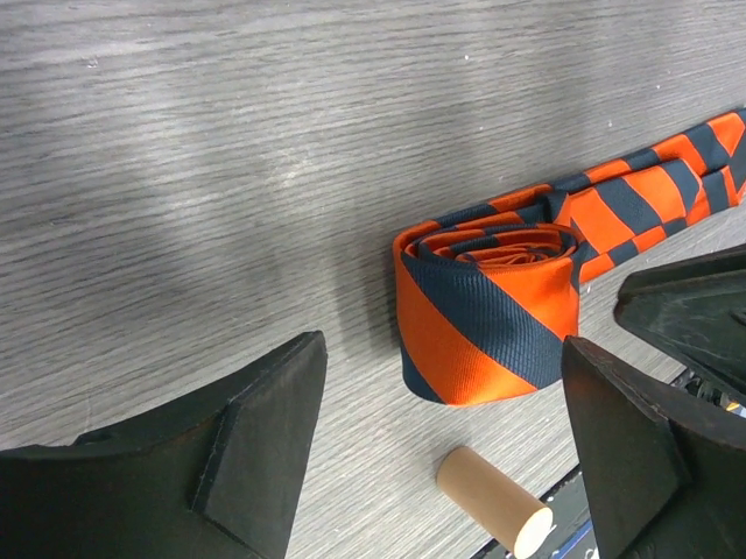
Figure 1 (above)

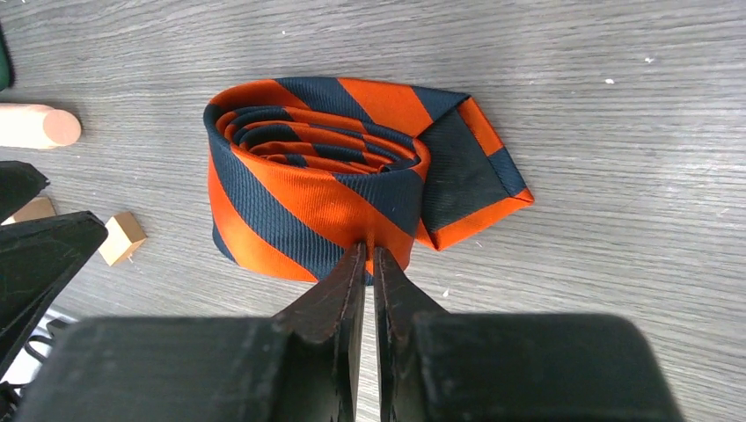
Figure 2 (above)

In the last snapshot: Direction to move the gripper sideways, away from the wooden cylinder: right.
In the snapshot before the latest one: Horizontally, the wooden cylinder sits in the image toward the right.
